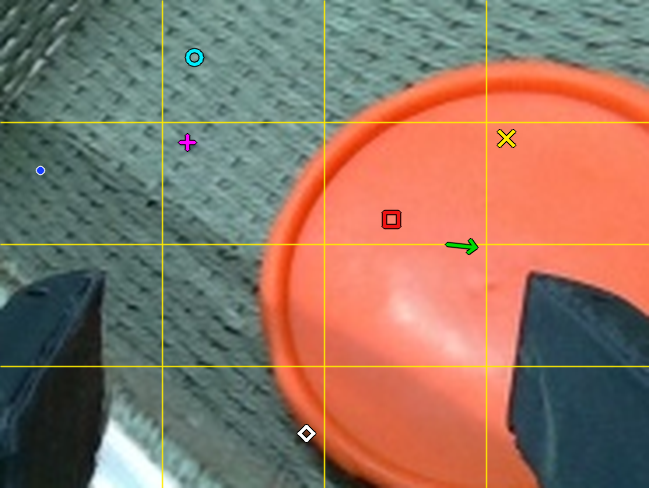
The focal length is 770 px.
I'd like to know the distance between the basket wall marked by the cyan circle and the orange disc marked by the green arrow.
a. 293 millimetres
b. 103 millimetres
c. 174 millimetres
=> c
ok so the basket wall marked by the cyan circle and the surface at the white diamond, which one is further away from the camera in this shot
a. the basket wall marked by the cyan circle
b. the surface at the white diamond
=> a
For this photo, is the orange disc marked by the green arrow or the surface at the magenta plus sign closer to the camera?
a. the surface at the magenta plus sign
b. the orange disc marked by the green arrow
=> b
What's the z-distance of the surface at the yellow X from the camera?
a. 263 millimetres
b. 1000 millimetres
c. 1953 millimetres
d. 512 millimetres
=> a
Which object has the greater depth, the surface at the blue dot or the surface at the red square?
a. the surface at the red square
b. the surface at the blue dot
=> b
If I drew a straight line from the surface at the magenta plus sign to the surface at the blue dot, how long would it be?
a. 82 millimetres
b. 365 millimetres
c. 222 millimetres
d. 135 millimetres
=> a
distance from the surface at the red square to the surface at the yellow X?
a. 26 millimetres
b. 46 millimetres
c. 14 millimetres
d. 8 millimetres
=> b
